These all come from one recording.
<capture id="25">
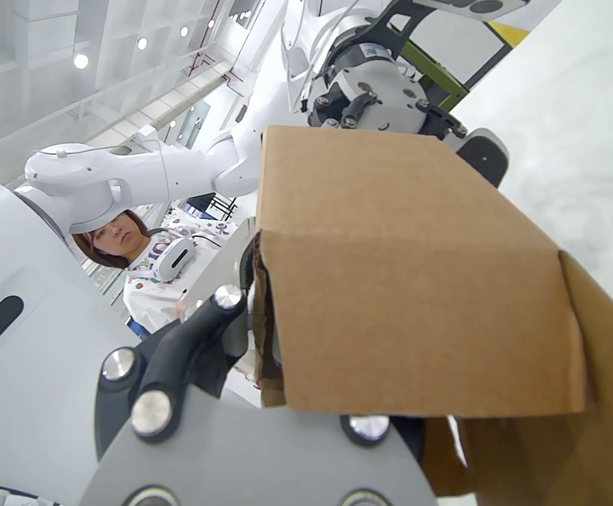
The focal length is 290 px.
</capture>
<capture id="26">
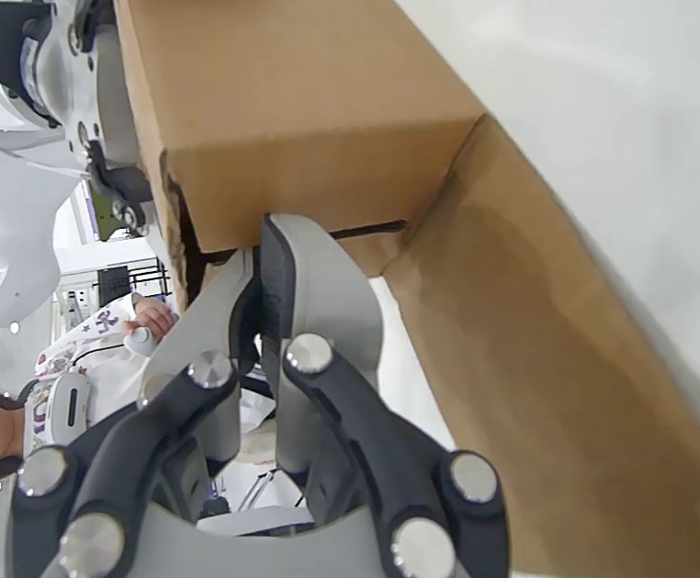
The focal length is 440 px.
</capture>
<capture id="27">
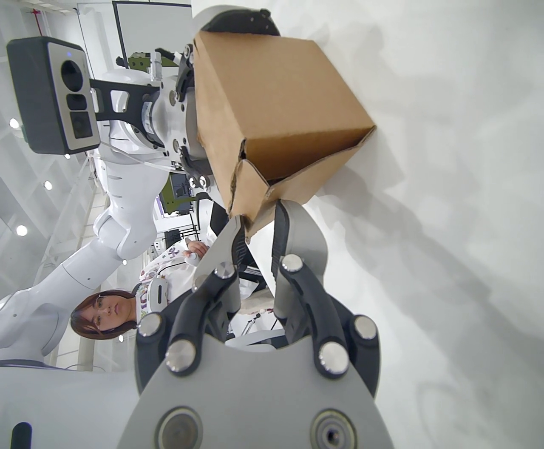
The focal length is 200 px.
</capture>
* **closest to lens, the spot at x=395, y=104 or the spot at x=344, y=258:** The spot at x=395, y=104.
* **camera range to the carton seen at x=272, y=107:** 0.3 ft.
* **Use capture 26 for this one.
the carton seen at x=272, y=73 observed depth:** 0.3 ft.
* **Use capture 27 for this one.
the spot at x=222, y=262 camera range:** 0.3 ft.
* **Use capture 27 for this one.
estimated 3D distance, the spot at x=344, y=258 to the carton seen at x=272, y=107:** 0.4 ft.
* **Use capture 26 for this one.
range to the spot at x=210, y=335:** 0.3 ft.
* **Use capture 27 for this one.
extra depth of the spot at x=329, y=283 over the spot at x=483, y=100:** 0.4 ft.
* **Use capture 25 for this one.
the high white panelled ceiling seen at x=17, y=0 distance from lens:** 8.7 ft.
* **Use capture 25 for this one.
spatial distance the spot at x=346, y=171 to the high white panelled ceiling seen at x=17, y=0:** 18.3 ft.
